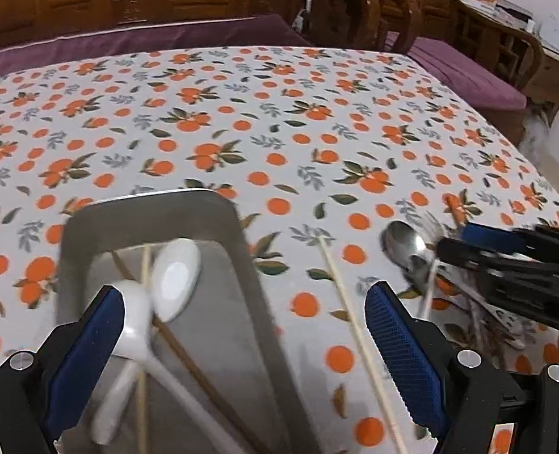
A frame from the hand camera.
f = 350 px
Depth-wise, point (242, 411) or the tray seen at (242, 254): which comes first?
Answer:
Point (242, 411) sits closer.
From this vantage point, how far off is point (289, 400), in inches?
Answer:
Its depth is about 7.3 inches.
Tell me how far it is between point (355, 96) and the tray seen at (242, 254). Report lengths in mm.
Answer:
Estimated: 369 millimeters.
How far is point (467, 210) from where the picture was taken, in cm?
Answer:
Approximately 35.5 centimeters.
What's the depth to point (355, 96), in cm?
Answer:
Roughly 49.9 centimeters from the viewpoint.
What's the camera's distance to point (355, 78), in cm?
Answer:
Roughly 54.9 centimeters.
